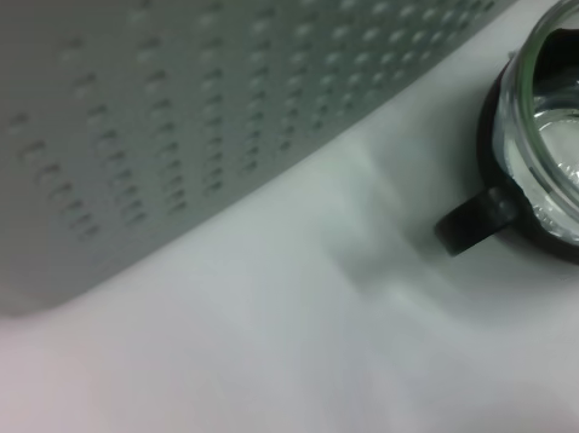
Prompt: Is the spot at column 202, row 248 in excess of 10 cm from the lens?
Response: Yes.

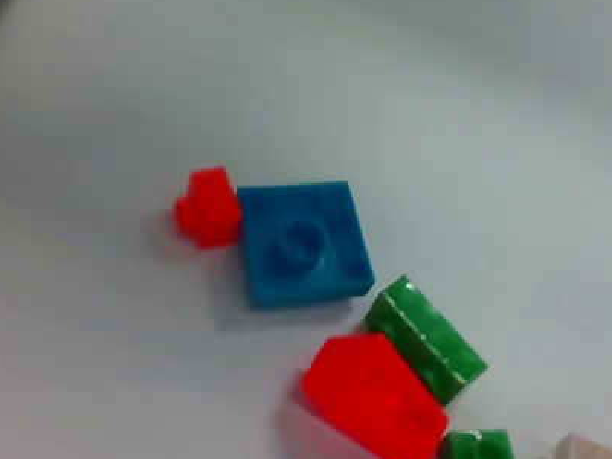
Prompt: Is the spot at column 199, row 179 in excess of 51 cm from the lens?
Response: No.

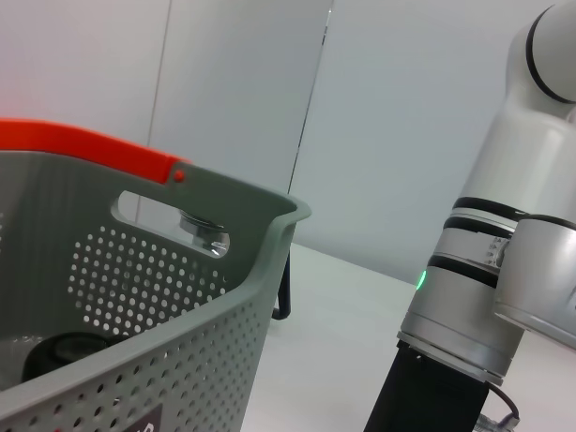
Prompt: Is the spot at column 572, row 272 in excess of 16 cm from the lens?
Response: Yes.

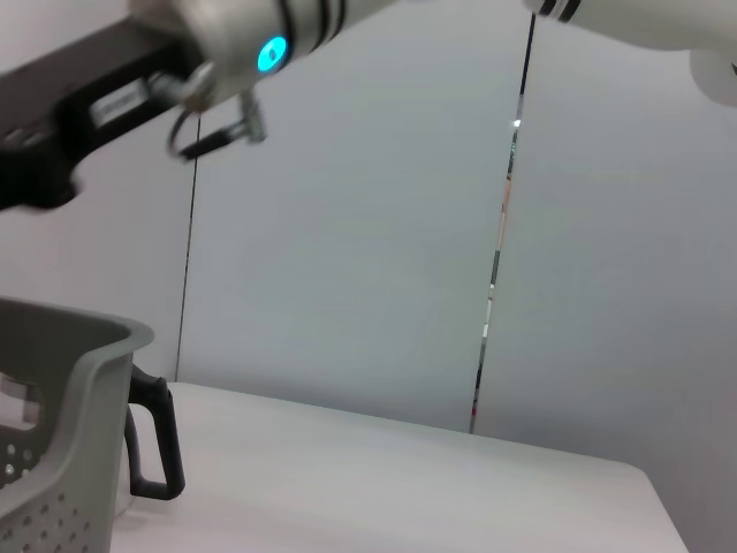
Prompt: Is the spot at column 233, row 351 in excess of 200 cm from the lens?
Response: No.

